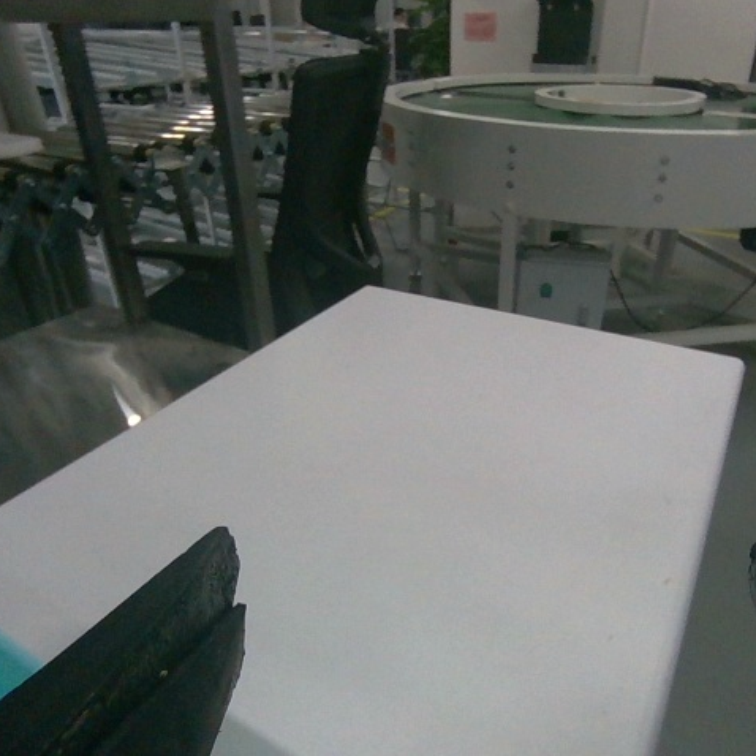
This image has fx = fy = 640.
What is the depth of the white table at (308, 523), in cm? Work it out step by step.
Real size ≈ 49.5 cm
Edge pixels: (55, 474), (692, 599)
Size in pixels = √((692 − 55)² + (599 − 474)²) = 649 px
Depth = focal length × real size ÷ size in pixels = 640 × 49.5 ÷ 649 = 48.8 cm
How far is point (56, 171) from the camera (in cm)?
144.8
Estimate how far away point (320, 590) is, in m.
0.42
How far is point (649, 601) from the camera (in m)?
0.41
